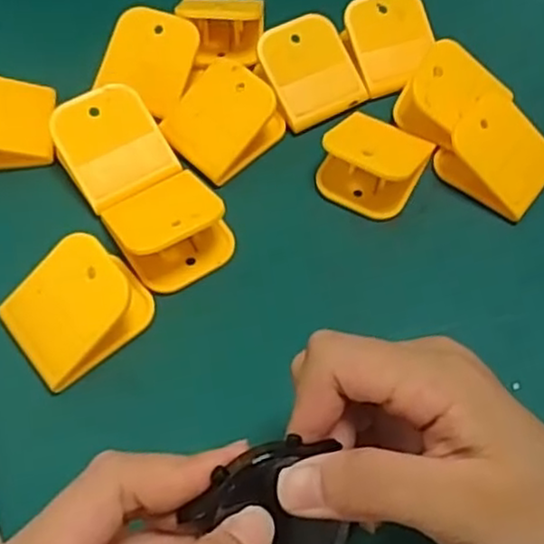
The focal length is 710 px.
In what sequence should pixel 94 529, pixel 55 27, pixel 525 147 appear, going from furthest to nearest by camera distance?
pixel 55 27
pixel 525 147
pixel 94 529

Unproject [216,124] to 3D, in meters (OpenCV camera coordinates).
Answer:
(-0.028, -0.075, 0.358)

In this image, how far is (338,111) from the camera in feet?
1.232

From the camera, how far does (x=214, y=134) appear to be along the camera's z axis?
357 millimetres

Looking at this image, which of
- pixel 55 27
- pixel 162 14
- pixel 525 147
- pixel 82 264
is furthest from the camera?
pixel 55 27

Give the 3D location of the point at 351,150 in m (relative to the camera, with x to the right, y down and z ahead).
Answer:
(0.038, -0.058, 0.333)

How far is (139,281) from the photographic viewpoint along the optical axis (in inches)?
13.00

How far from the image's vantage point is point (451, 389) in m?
0.209

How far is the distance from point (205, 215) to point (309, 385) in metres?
0.125

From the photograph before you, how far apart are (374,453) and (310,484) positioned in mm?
21

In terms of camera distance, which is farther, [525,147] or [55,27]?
[55,27]

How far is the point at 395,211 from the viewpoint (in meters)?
0.347

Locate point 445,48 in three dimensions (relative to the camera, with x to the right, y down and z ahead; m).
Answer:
(0.090, -0.116, 0.354)

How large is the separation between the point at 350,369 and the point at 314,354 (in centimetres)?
1.2

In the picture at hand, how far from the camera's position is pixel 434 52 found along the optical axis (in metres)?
0.352

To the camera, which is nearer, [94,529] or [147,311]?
[94,529]

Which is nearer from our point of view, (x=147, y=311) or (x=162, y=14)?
(x=147, y=311)

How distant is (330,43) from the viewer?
1.228 ft

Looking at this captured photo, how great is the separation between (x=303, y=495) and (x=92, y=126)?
0.723ft

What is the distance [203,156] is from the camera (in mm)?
357

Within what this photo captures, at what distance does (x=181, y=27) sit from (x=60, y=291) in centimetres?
15.9

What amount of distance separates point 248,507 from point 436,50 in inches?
9.80

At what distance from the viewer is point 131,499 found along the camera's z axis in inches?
8.05
